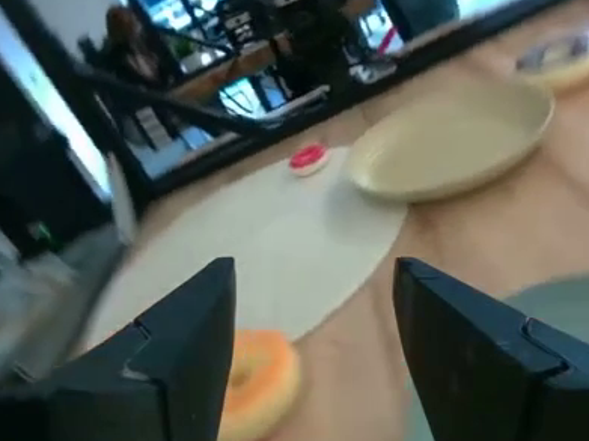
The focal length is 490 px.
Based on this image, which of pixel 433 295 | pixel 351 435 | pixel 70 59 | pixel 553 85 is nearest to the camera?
pixel 433 295

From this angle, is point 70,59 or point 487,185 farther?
point 70,59

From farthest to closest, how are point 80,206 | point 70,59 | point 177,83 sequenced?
point 80,206
point 177,83
point 70,59

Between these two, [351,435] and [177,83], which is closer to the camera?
[351,435]

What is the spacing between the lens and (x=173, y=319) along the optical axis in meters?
0.074

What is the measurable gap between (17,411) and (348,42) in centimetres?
74.2

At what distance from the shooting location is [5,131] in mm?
2980

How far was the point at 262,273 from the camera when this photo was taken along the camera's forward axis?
463mm

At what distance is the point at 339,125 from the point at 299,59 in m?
0.113

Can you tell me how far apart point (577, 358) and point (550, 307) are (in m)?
0.230

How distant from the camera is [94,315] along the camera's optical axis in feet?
1.858

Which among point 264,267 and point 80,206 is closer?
point 264,267

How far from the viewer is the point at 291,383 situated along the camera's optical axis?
31.0cm

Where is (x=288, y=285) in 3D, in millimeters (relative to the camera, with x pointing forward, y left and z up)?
(430, 6, -56)

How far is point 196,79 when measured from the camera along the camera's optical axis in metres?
1.792

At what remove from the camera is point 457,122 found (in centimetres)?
51.8

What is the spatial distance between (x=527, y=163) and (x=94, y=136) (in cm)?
60.1

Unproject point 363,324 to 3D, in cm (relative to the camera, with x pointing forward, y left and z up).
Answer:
(34.9, -4.8, -7.2)

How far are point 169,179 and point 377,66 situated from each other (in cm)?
37.4

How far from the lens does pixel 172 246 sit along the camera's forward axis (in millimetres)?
626

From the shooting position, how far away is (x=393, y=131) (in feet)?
1.777

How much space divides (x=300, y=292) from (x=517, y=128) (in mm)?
251

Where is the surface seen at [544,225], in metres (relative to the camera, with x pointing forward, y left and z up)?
(0.345, -0.173, -0.003)
